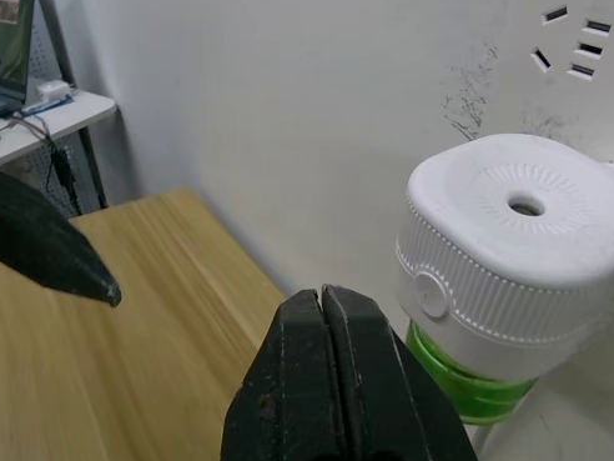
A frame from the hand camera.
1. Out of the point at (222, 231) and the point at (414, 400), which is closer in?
The point at (414, 400)
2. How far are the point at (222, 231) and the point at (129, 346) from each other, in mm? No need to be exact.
185 mm
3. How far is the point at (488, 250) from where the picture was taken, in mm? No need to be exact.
115 mm
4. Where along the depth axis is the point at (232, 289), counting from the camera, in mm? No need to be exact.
468 mm
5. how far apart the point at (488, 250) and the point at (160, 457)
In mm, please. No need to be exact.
295 mm
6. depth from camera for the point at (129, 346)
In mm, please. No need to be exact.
402 mm
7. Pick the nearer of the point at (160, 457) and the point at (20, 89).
The point at (160, 457)
